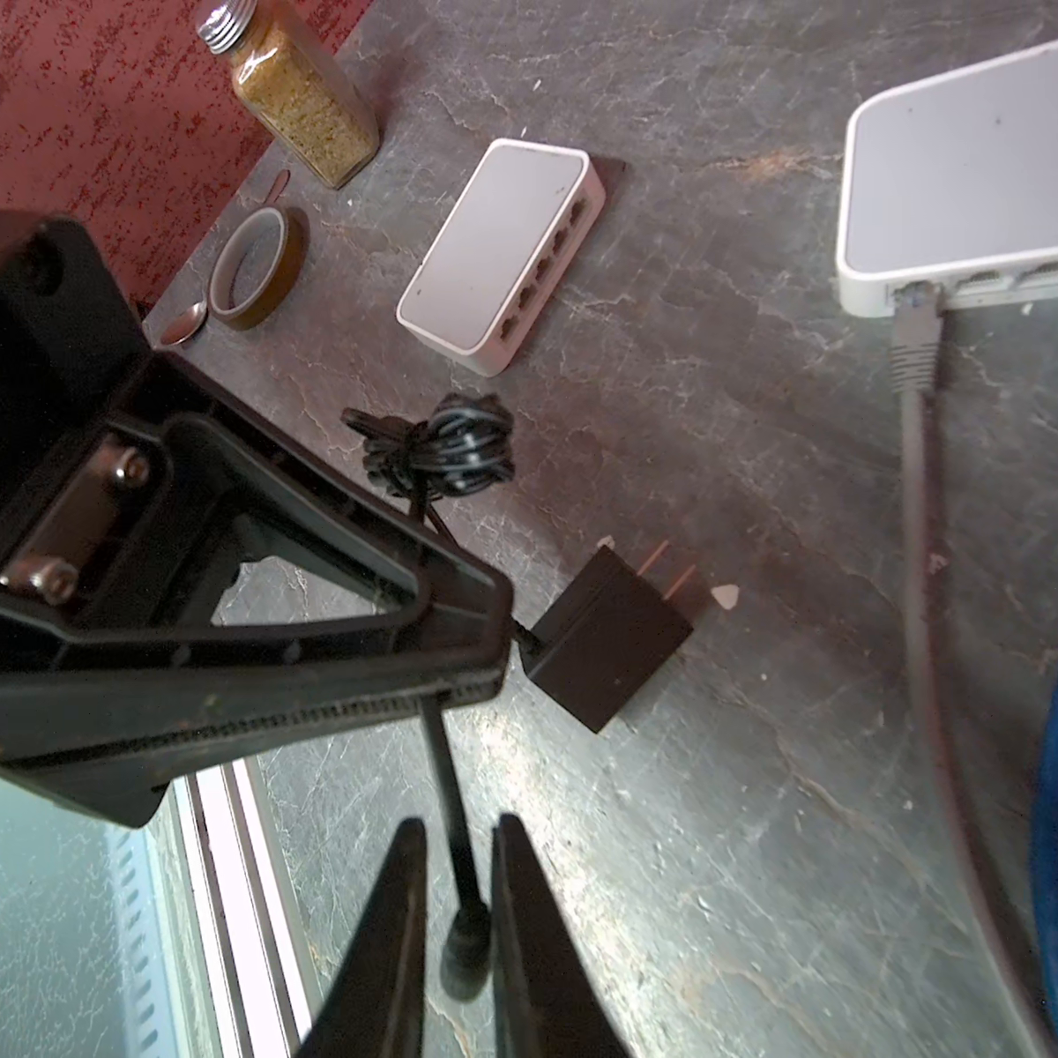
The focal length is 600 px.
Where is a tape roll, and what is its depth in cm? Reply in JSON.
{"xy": [274, 222], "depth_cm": 44.0}
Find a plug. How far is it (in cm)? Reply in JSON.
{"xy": [609, 629], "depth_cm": 19.6}
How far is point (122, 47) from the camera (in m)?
0.474
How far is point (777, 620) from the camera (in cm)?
19.9
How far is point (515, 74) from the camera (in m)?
0.353
